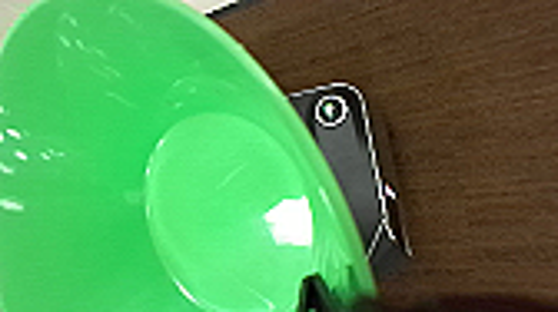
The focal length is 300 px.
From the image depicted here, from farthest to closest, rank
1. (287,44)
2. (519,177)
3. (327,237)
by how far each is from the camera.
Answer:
(287,44) > (519,177) > (327,237)

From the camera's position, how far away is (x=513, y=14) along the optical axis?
2.206 feet

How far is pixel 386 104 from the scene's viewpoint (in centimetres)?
78.3

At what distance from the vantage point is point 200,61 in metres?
0.14

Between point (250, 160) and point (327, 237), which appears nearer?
point (327, 237)

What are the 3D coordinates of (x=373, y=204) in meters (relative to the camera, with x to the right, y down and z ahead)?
(0.172, 0.087, 0.541)

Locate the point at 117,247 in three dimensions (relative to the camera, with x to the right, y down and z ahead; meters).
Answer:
(-0.098, 0.056, 0.183)

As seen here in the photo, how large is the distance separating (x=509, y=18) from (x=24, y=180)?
89.6cm

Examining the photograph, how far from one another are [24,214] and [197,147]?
102mm

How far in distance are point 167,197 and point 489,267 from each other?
2.527 ft

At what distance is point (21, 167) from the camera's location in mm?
167

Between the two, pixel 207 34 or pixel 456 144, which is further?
pixel 456 144

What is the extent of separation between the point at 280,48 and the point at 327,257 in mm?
884

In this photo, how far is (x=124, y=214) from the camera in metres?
0.19

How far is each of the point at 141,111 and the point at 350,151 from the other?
45.1 centimetres

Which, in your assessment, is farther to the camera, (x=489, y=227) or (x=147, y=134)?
(x=489, y=227)

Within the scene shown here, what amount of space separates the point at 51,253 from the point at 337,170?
466mm

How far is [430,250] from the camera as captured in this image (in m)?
0.72

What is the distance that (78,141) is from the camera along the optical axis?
0.566 ft

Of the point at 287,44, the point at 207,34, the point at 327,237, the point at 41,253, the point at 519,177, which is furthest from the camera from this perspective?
the point at 287,44

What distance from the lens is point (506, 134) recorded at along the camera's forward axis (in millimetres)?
669

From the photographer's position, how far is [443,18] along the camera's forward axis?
732 mm

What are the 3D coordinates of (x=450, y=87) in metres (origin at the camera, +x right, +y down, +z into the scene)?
(0.411, -0.163, 0.719)
